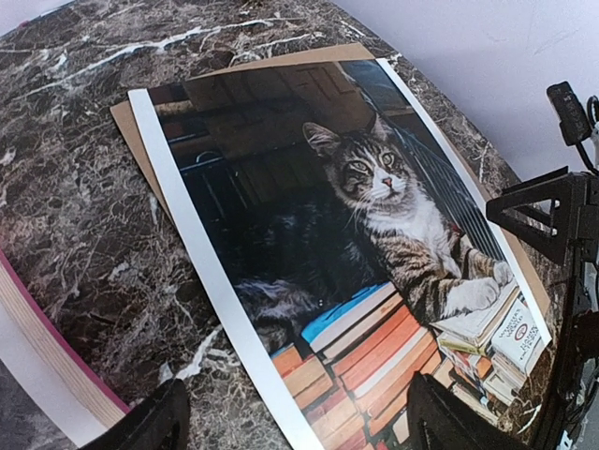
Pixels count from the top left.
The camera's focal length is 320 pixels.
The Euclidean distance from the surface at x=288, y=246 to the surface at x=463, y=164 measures 24.2 centimetres.
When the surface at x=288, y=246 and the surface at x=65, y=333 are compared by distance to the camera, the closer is the surface at x=65, y=333.
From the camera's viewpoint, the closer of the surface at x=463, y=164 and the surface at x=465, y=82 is the surface at x=463, y=164.
